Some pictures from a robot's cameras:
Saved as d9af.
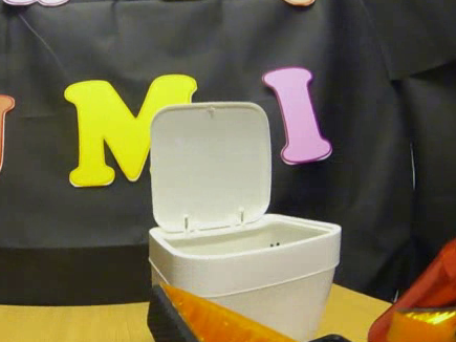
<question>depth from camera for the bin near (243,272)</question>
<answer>The depth at the bin near (243,272) is 28.2 cm.</answer>
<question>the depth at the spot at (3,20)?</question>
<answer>Along the camera's viewing axis, the spot at (3,20) is 67.5 cm out.</answer>
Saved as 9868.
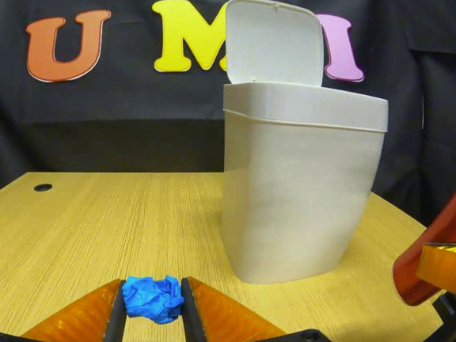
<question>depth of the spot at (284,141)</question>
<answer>From where the picture was taken, the spot at (284,141) is about 21.6 cm away.</answer>
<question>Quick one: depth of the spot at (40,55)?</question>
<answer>The depth at the spot at (40,55) is 53.1 cm.</answer>
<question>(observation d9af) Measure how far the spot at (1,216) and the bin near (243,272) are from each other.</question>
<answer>The straight-line distance between the spot at (1,216) and the bin near (243,272) is 59.5 cm.</answer>
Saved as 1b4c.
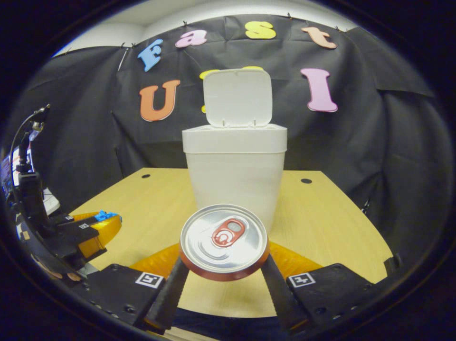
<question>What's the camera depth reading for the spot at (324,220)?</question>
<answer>The spot at (324,220) appears at a camera distance of 33.3 cm.</answer>
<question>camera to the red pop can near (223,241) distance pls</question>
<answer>The image puts the red pop can near (223,241) at a depth of 9.8 cm.</answer>
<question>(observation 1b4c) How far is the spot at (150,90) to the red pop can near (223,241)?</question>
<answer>Straight-line distance, the spot at (150,90) to the red pop can near (223,241): 104.9 cm.</answer>
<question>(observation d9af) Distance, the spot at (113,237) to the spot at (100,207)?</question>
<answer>Taking depth into account, the spot at (113,237) and the spot at (100,207) are 8.2 cm apart.</answer>
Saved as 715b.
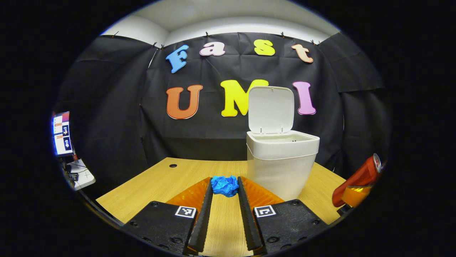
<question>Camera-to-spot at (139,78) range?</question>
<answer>The depth at the spot at (139,78) is 63.8 cm.</answer>
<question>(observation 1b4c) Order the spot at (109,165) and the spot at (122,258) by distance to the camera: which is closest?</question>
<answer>Between the spot at (109,165) and the spot at (122,258), the one that comes first in depth is the spot at (122,258).</answer>
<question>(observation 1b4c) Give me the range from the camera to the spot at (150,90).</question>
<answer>The distance between the lens and the spot at (150,90) is 76.1 cm.</answer>
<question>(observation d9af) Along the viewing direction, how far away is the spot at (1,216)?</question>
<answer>The camera sees the spot at (1,216) at a depth of 60.1 cm.</answer>
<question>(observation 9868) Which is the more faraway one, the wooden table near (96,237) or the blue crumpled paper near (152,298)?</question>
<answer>In terms of distance to the camera, between the wooden table near (96,237) and the blue crumpled paper near (152,298) the larger belongs to the wooden table.</answer>
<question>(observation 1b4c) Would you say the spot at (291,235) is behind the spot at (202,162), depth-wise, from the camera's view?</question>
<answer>yes</answer>
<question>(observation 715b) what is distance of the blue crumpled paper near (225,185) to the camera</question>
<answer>The camera is separated from the blue crumpled paper near (225,185) by 12.7 cm.</answer>
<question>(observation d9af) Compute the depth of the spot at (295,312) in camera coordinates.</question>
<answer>The estimated depth of the spot at (295,312) from the camera is 31.6 cm.</answer>
